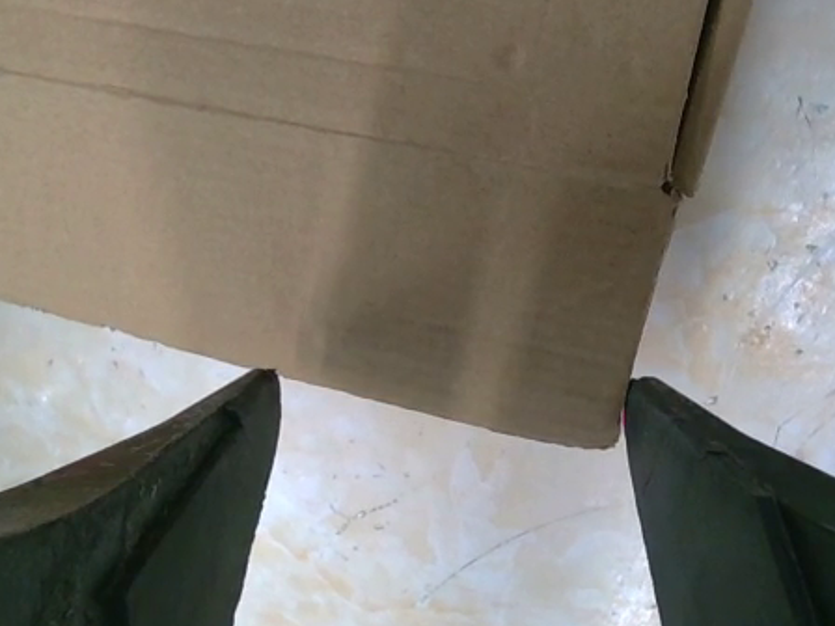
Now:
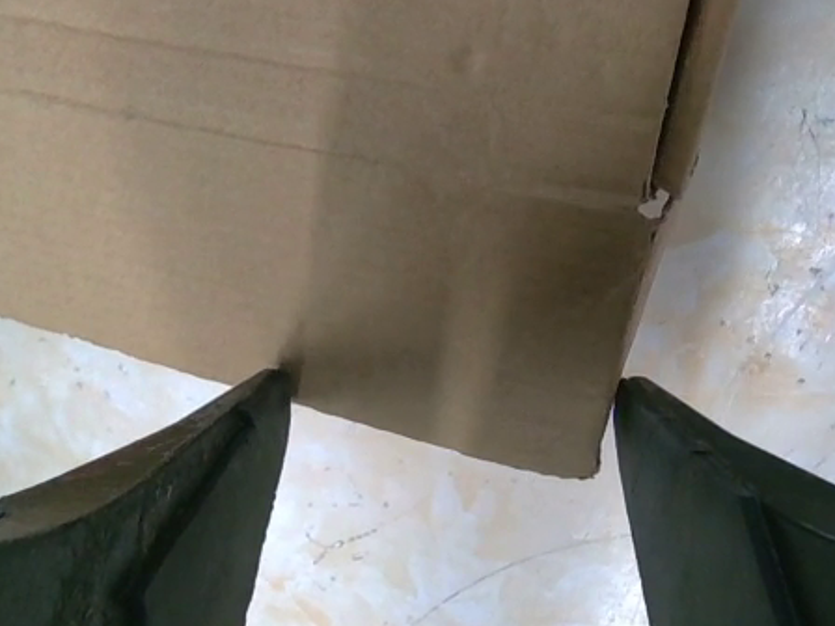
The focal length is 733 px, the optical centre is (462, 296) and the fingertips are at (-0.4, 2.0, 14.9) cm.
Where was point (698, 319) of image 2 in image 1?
[703, 294]
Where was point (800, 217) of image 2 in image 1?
[797, 197]
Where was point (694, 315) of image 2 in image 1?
[699, 291]
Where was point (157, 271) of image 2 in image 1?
[211, 256]
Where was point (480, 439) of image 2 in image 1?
[498, 413]
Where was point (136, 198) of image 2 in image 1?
[197, 186]
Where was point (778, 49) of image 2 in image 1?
[776, 42]
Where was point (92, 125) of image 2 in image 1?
[165, 117]
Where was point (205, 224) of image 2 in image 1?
[262, 209]
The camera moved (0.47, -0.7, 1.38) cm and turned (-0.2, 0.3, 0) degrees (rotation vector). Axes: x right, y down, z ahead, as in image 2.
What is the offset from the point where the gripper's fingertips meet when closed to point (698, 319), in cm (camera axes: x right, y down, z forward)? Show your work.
Match in image 1: (703, 294)
Lens distortion: small
Without the rotation = (703, 294) rotated by (0.2, -0.3, 0) degrees = (699, 291)
Parallax in y = 291 − 319 = -28 px
Pixels from centre = 291 − 296 = -5 px
Depth = (focal length × move down − pixels from centre × move ahead) ÷ parallax = (733 × (-0.7) − (-5) × 1.38) ÷ (-28) = (-513.1 − (-6.9)) ÷ (-28) = -506.2 ÷ (-28) = 18.1 cm
Right of the camera = (x − centre x) × depth ÷ focal length = (698 − 462) × 18.1 ÷ 733 = 5.8 cm
Down from the camera = (y − centre y) × depth ÷ focal length = (319 − 296) × 18.1 ÷ 733 = 0.6 cm
From the fingertips = (right, down, depth) − fingertips = (5.8, 0.6, 18.1) − (-0.4, 2.0, 14.9) = (6.2, -1.4, 3.2) cm
Between the fingers? no
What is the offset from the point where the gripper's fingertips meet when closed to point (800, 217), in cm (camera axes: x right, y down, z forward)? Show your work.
Match in image 1: (797, 197)
Lens distortion: small
Without the rotation = (797, 197) rotated by (0.2, -0.3, 0) degrees = (793, 195)
Parallax in y = 195 − 217 = -22 px
Pixels from centre = 195 − 296 = -101 px
Depth = (focal length × move down − pixels from centre × move ahead) ÷ parallax = (733 × (-0.7) − (-101) × 1.38) ÷ (-22) = (-513.1 − (-139.38)) ÷ (-22) = -373.72 ÷ (-22) = 17.0 cm
Right of the camera = (x − centre x) × depth ÷ focal length = (800 − 462) × 17.0 ÷ 733 = 7.8 cm
Down from the camera = (y − centre y) × depth ÷ focal length = (217 − 296) × 17.0 ÷ 733 = -1.8 cm
From the fingertips = (right, down, depth) − fingertips = (7.8, -1.8, 17.0) − (-0.4, 2.0, 14.9) = (8.2, -3.8, 2.1) cm
Between the fingers? no
